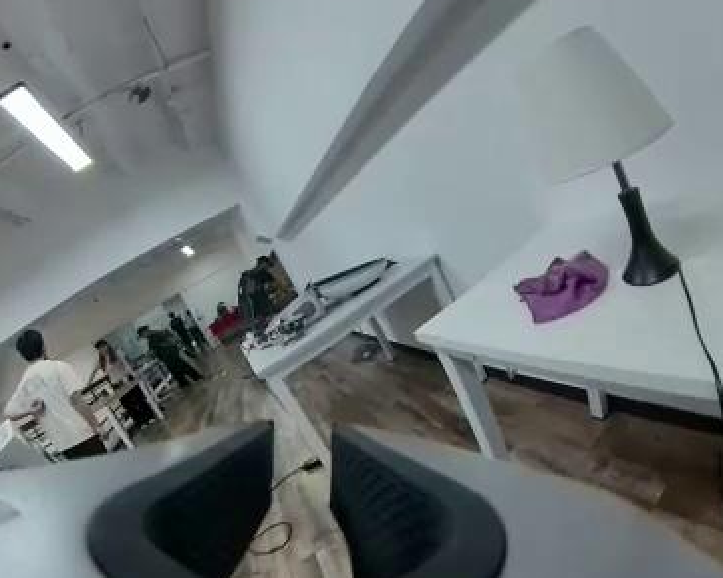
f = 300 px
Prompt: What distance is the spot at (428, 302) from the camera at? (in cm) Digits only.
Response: 166.8

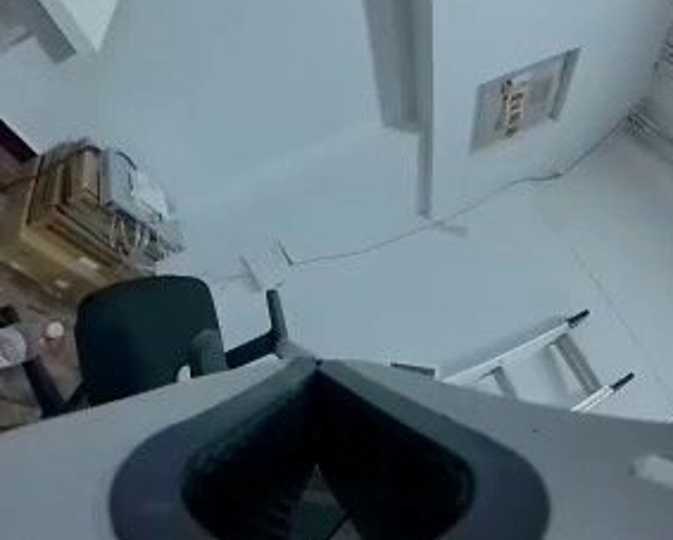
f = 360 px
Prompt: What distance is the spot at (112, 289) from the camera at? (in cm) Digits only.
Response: 57.5

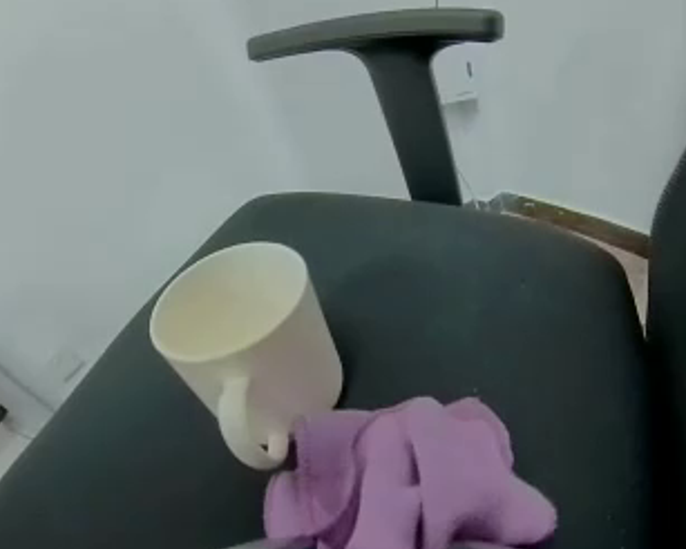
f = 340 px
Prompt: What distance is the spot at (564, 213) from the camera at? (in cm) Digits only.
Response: 103.9

